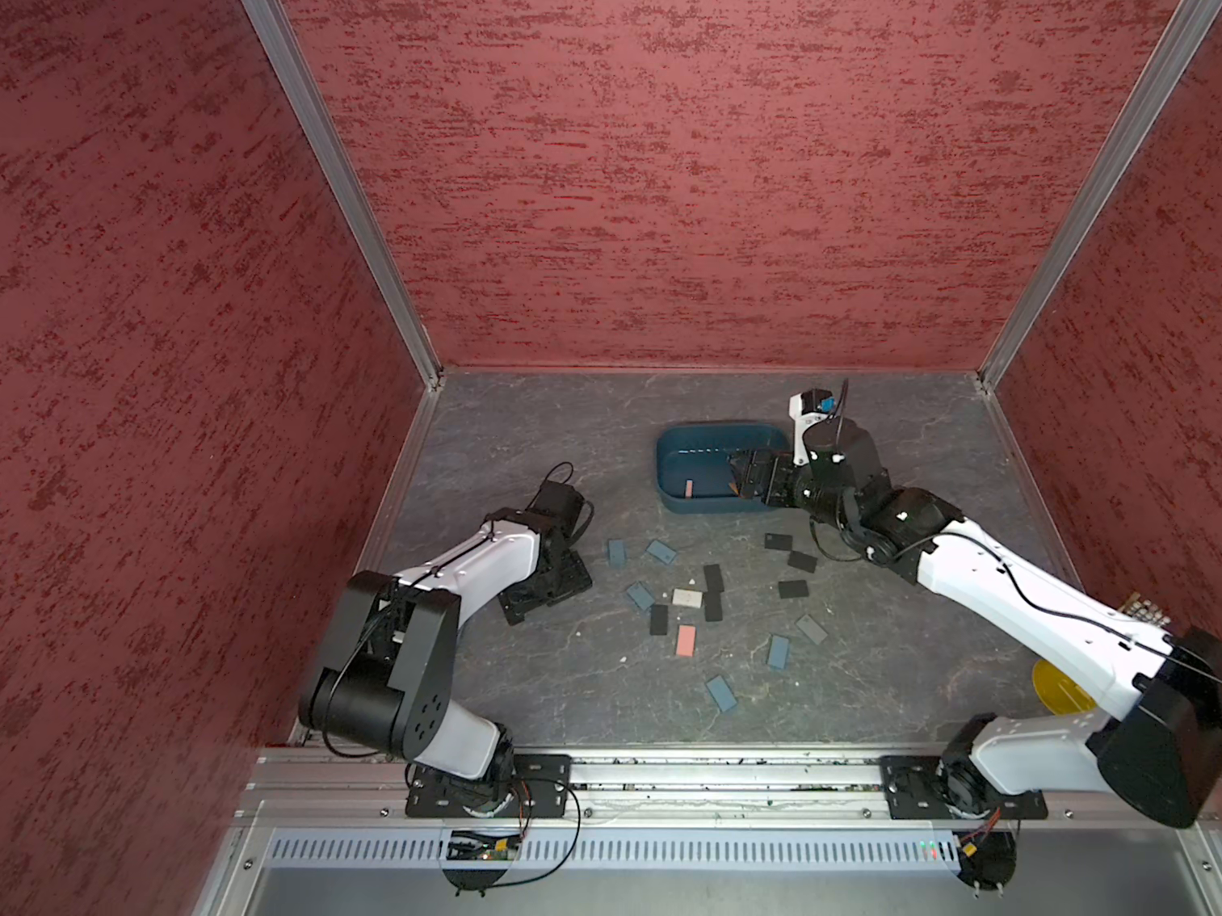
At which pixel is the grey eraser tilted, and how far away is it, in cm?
(805, 623), 89.1 cm
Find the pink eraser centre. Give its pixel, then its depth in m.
(686, 634), 0.881 m
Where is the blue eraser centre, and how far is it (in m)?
(640, 597), 0.917 m
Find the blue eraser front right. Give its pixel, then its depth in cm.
(779, 647), 86.6 cm
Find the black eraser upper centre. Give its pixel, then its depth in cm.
(712, 573), 94.8 cm
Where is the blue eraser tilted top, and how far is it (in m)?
(660, 550), 0.969 m
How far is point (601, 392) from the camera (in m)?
1.199
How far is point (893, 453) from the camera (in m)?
1.110
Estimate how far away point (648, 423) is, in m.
1.150
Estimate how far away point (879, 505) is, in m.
0.604
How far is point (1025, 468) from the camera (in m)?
1.150
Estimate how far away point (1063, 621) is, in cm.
45.7
